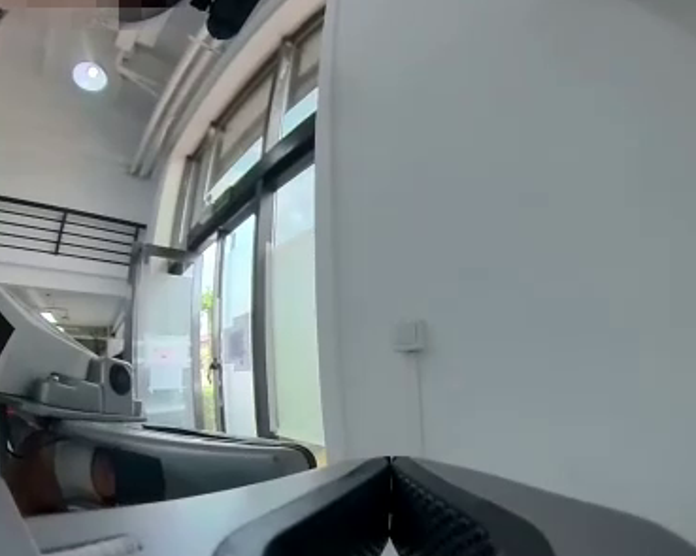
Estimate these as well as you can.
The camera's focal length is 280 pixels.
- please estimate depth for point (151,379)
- Approximately 8.9 ft.
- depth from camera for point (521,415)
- It's 1.8 ft away.
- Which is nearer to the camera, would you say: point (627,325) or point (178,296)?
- Point (627,325) is the nearer one.
